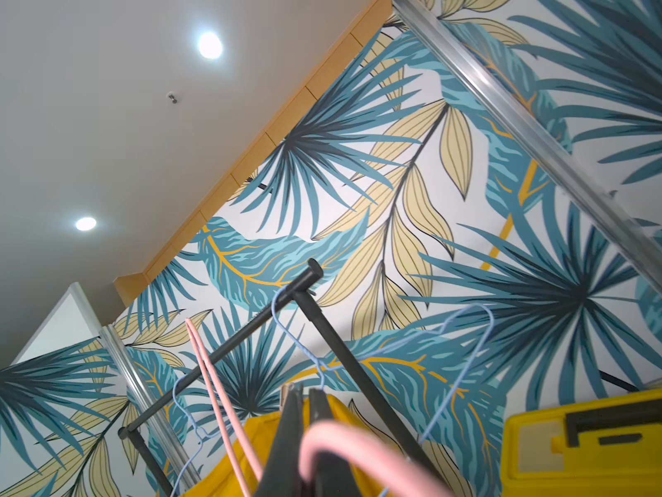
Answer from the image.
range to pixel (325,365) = 26.6 inches
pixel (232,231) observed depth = 30.5 inches
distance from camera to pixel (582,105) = 17.3 inches
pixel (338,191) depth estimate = 27.4 inches
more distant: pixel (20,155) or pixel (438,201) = Pixel (20,155)
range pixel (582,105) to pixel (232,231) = 29.2 inches
